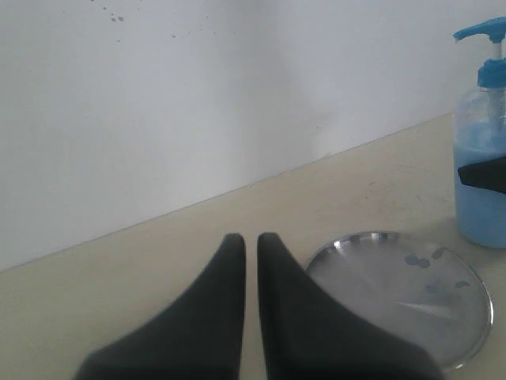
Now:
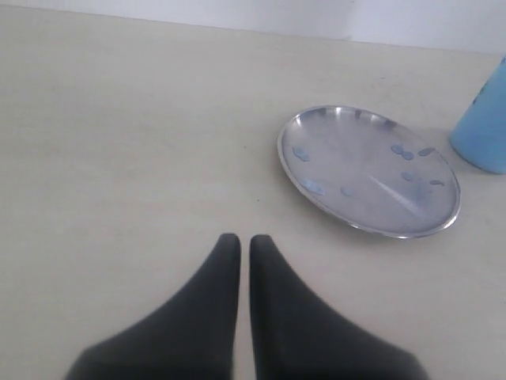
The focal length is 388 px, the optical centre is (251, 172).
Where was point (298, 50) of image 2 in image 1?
[288, 186]
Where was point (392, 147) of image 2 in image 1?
[406, 259]
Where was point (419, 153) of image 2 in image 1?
[433, 257]
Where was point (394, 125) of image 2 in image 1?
[398, 236]
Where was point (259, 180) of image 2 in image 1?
hidden
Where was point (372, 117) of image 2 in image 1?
[373, 236]
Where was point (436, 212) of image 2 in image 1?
[473, 323]
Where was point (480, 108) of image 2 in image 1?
[467, 197]
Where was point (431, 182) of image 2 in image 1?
[456, 287]
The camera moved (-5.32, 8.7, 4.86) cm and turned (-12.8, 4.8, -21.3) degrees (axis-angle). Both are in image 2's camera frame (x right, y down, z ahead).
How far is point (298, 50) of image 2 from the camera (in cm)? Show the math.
Match in image 1: (288, 186)
Lens distortion: small
Without the rotation = (288, 186) rotated by (12.8, -4.8, 21.3) degrees = (265, 107)
Parallax in y = 107 − 50 = 57 px
Pixels from centre = 107 − 172 = -65 px
Depth = (focal length × move down − pixels from centre × move ahead) / parallax = (388 × 8.7 − (-65) × 4.86) / 57 = (3375.6 − (-315.9)) / 57 = 3691.5 / 57 = 64.8 cm
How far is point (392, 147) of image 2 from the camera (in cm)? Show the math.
Match in image 1: (406, 259)
Lens distortion: small
Without the rotation = (406, 259) rotated by (12.8, -4.8, 21.3) degrees = (341, 213)
Parallax in y = 213 − 147 = 66 px
Pixels from centre = 213 − 172 = 41 px
Depth = (focal length × move down − pixels from centre × move ahead) / parallax = (388 × 8.7 − 41 × 4.86) / 66 = (3375.6 − 199.26) / 66 = 3176.34 / 66 = 48.1 cm
